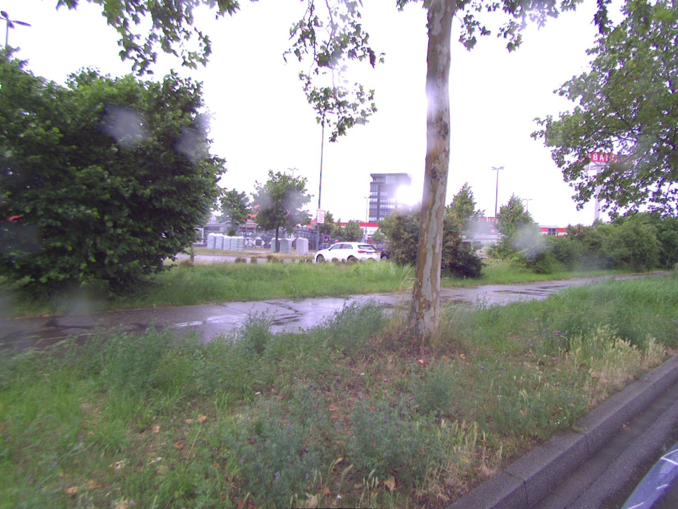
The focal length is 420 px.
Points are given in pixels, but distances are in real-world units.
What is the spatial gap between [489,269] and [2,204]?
18563mm

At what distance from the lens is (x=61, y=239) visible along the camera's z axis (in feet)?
26.4

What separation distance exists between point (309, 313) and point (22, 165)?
5.99 meters

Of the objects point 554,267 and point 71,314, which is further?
point 554,267

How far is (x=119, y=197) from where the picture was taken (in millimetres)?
8332

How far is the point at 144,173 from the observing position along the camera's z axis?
8.58m

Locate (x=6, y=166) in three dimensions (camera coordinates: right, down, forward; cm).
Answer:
(-633, -162, 797)

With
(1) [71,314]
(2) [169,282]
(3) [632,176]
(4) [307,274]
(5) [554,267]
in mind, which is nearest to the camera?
(1) [71,314]

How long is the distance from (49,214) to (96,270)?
132 centimetres

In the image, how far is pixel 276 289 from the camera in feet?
41.4

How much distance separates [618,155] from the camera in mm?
16066

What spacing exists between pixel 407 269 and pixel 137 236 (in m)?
10.7

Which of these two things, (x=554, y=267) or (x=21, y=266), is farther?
(x=554, y=267)

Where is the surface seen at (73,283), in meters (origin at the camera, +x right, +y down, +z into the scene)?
(-5.48, 0.56, 8.63)

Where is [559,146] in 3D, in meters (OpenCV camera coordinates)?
(7.69, -3.60, 14.69)

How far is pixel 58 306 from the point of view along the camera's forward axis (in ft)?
25.6

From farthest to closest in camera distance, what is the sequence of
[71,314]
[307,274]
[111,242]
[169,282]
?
1. [307,274]
2. [169,282]
3. [111,242]
4. [71,314]

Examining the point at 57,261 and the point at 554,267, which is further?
the point at 554,267

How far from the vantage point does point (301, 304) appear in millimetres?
9741

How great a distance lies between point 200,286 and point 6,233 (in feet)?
12.9

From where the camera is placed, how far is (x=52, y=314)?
7510mm

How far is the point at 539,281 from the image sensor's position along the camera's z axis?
19.4 meters

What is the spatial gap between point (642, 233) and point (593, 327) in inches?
1214
